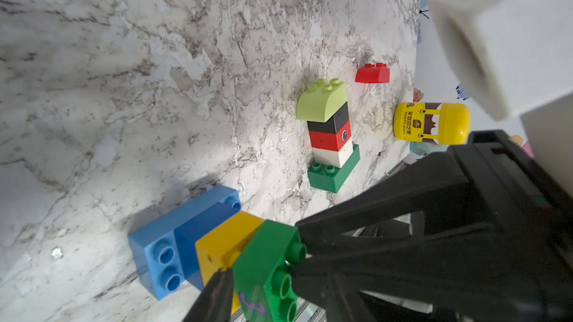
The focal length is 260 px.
1. Please report the distance between the fingertips and the yellow brick. [centimetres] Digits only.
3.4
